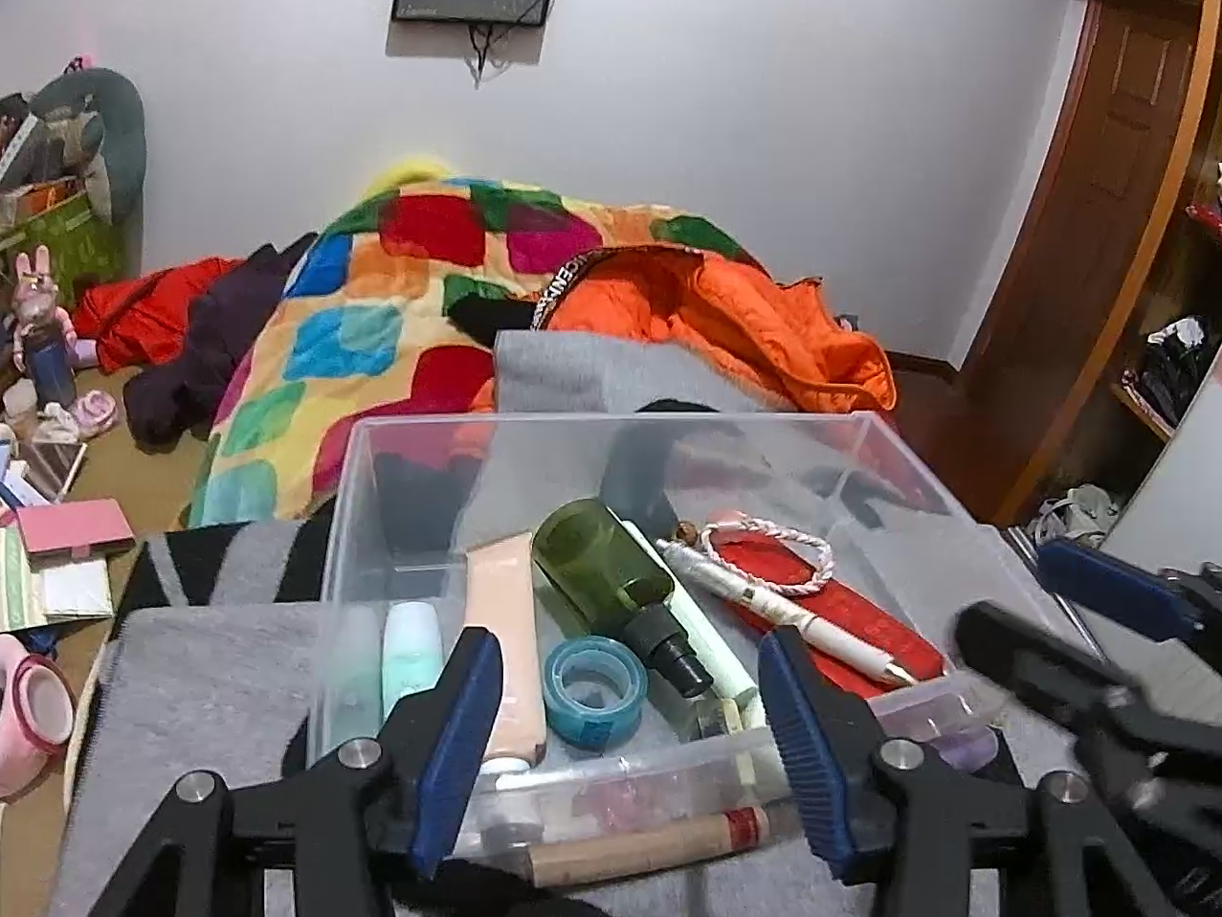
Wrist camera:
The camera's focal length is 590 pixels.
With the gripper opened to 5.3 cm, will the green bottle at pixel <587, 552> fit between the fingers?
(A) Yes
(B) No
(A)
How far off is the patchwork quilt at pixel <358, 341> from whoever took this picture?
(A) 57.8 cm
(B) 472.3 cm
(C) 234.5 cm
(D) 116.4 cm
(A)
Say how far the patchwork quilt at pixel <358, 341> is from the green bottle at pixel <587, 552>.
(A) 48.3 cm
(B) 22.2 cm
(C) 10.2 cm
(A)
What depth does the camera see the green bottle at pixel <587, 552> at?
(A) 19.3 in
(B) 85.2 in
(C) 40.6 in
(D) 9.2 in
(D)
